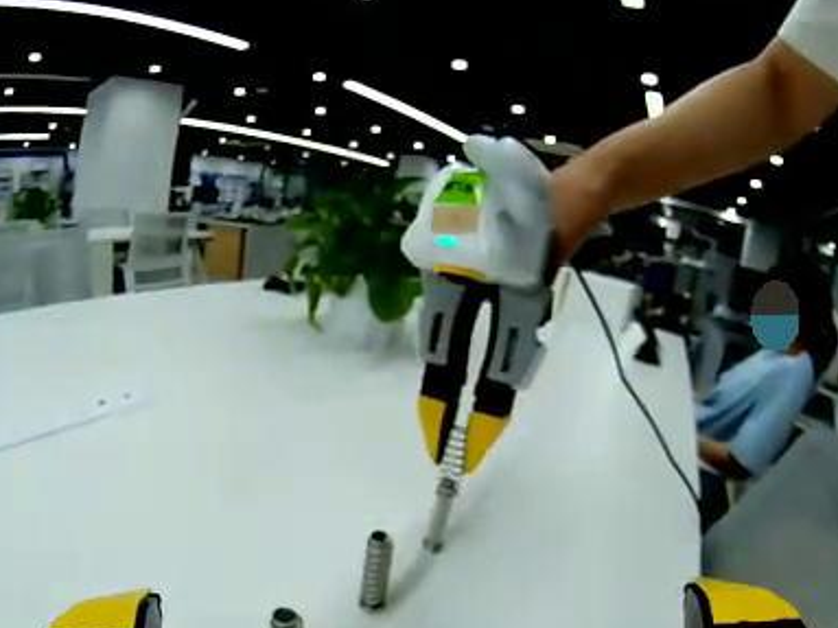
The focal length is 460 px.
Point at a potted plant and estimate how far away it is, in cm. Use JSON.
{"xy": [346, 257], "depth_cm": 73.6}
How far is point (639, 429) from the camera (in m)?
0.621
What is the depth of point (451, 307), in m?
0.296
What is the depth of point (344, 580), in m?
0.290
